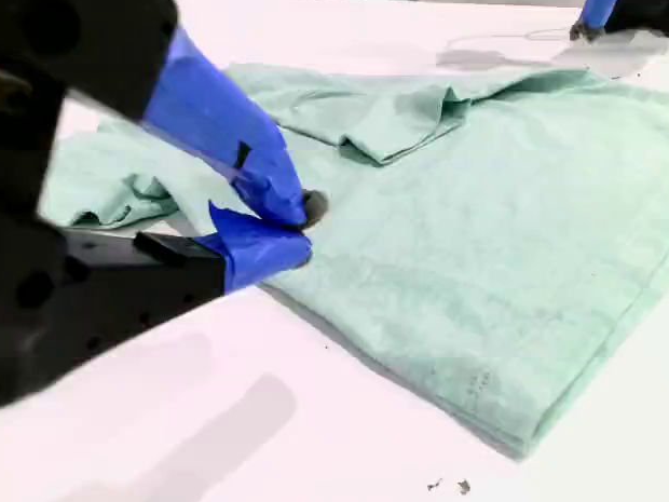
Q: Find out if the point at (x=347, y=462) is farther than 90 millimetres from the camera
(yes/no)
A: yes
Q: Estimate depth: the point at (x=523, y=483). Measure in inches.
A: about 5 inches
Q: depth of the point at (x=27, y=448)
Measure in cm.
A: about 14 centimetres
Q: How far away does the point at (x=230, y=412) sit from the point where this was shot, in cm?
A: about 15 centimetres
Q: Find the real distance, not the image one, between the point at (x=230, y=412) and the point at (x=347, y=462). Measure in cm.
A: about 4 centimetres
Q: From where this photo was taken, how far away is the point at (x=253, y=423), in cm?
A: about 14 centimetres
